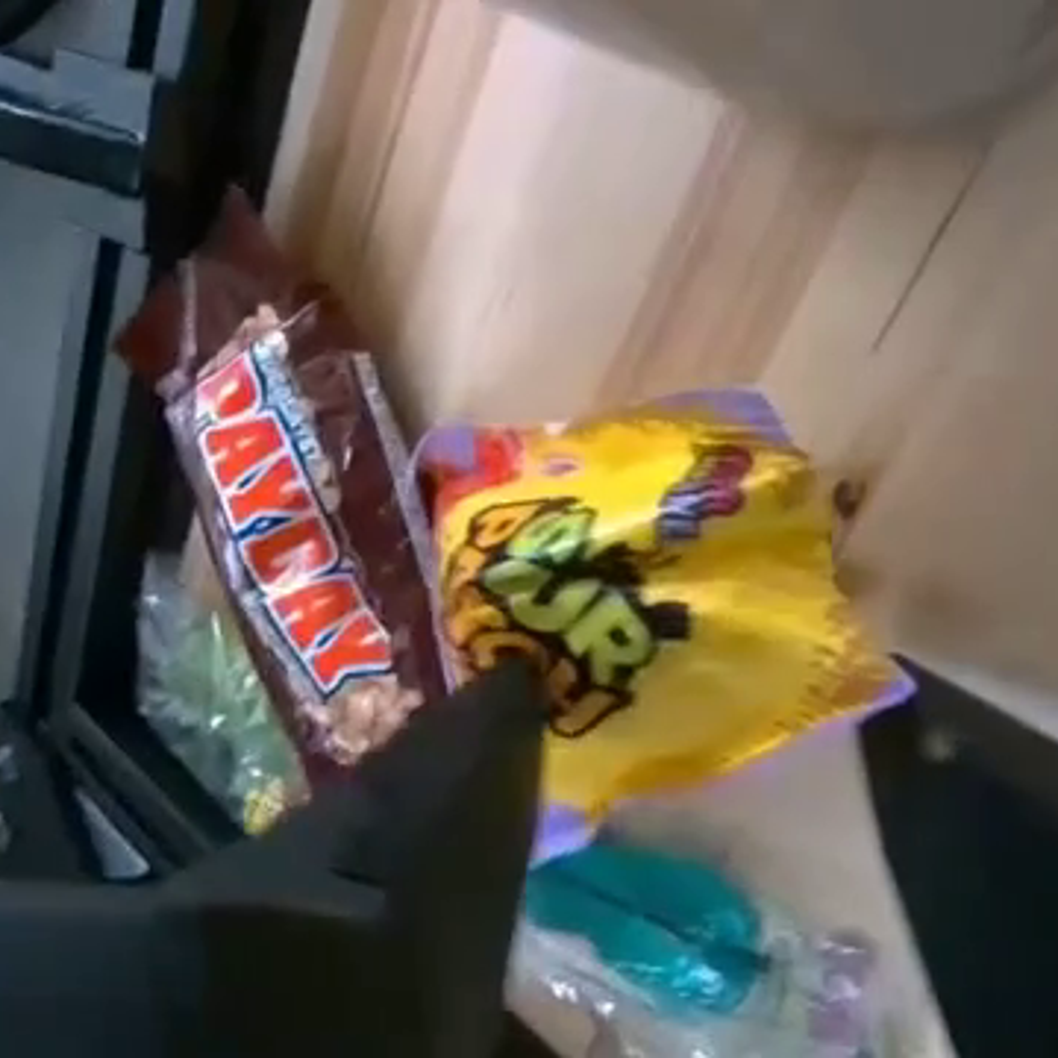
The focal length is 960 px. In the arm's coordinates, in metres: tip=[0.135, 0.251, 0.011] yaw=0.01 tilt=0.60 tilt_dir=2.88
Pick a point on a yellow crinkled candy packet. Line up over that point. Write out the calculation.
Yellow crinkled candy packet: pixel (636, 601)
Where the gripper would land: (713, 702)
Error right in the image: about -0.005 m
Error up in the image: about 0.013 m
Image right, in the arm's axes = (cos(yaw), sin(yaw)) = (cos(0.01), sin(0.01)) = (1.000, 0.010)
Image up, in the arm's axes = (-sin(yaw), cos(yaw)) = (-0.010, 1.000)
Move = error right * image right + error up * image up = -0.005 * (1.000, 0.010) + 0.013 * (-0.010, 1.000) = (-0.005, 0.013) m
Goal = tip + move = (0.135, 0.251) + (-0.005, 0.013) = (0.130, 0.264) m
Distance to move = sqrt((-0.005)^2 + 0.013^2) = 0.014 m
Lined up to begin with (within 0.02 m)? 0.014 < 0.02, so yes
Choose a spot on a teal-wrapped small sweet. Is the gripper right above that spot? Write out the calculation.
Teal-wrapped small sweet: pixel (650, 918)
Where the gripper would land: (713, 702)
Error right in the image: about -0.022 m
Error up in the image: about -0.047 m
Image right, in the arm's axes = (cos(yaw), sin(yaw)) = (cos(0.01), sin(0.01)) = (1.000, 0.010)
Image up, in the arm's axes = (-sin(yaw), cos(yaw)) = (-0.010, 1.000)
Move = error right * image right + error up * image up = -0.022 * (1.000, 0.010) + (-0.047) * (-0.010, 1.000) = (-0.022, -0.047) m
Goal = tip + move = (0.135, 0.251) + (-0.022, -0.047) = (0.113, 0.204) m
Distance to move = sqrt((-0.022)^2 + (-0.047)^2) = 0.052 m
Lined up (within 0.02 m)? 0.052 >= 0.02, so no
